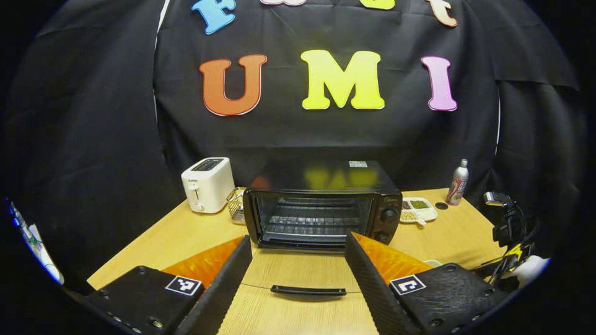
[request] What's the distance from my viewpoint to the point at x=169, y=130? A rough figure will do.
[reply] 75cm
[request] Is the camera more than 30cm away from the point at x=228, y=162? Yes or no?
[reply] yes
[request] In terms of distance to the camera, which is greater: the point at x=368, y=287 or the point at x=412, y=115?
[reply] the point at x=412, y=115
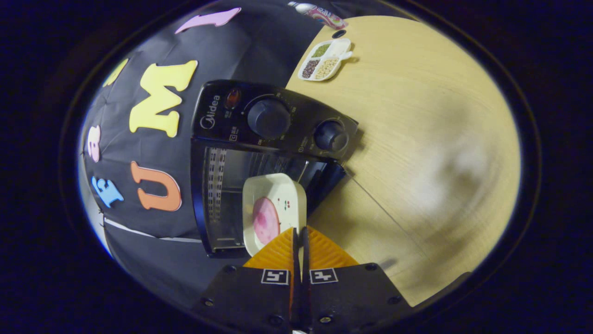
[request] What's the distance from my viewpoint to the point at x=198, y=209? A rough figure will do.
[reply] 15cm
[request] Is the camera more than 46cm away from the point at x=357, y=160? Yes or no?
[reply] no
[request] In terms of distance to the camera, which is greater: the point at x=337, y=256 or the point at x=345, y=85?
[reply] the point at x=345, y=85
